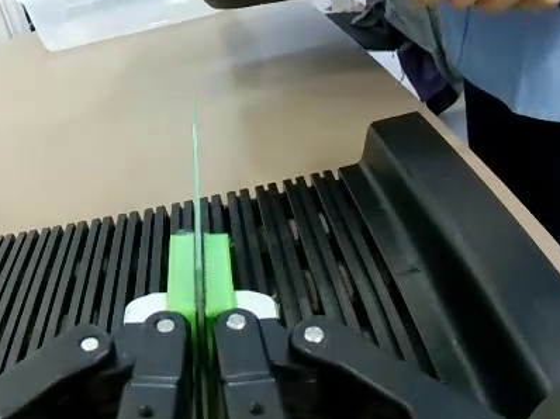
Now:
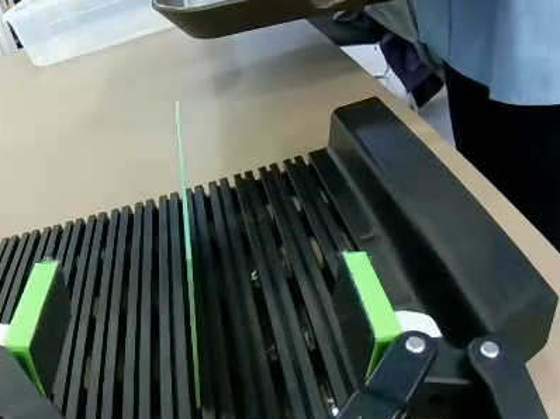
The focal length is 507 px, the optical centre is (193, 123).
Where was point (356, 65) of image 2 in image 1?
[386, 72]
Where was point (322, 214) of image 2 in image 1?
[355, 239]
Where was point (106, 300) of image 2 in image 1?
[107, 315]
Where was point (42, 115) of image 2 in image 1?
[50, 103]
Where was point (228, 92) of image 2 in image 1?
[250, 93]
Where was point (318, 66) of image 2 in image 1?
[346, 72]
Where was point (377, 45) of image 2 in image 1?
[395, 53]
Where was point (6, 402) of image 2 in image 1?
on the gripper
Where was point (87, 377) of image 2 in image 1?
hidden
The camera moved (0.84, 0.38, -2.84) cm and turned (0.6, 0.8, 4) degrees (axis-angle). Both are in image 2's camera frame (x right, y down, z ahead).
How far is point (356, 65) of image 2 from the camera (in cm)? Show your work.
Same point in image 1: (386, 72)
Lens distortion: too large to triangulate
Depth by eye ≈ 45.1 cm
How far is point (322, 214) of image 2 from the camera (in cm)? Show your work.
Same point in image 1: (355, 239)
Lens distortion: too large to triangulate
Depth by eye ≈ 25.2 cm
